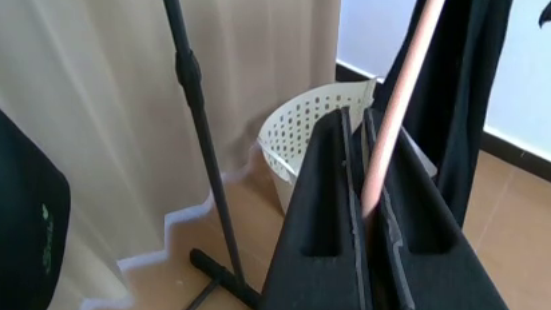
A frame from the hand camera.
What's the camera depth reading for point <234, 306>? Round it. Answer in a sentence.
The distance between the lens and point <234, 306> is 1.2 metres.
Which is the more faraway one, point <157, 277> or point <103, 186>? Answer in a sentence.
From the camera's viewpoint, the farther of point <157, 277> and point <103, 186> is point <157, 277>.
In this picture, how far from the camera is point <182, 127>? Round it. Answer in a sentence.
The camera's distance to point <182, 127> comes out to 1.1 metres.
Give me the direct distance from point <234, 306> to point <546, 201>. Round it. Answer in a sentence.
Point <234, 306> and point <546, 201> sit about 1.1 metres from each other.
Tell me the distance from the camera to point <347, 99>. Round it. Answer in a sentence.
Relative to the camera, point <347, 99> sits at a depth of 1.4 metres.
